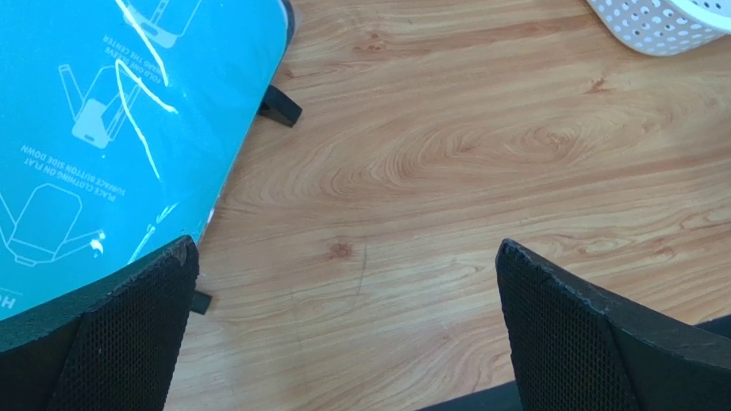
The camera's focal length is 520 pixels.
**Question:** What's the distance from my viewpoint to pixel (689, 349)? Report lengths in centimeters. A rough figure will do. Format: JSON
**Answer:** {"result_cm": 8}

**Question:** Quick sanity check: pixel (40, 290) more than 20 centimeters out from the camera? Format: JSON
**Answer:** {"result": true}

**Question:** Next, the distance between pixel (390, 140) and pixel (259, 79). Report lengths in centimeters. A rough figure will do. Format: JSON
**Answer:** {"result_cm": 11}

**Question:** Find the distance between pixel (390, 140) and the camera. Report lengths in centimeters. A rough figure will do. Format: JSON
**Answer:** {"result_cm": 40}

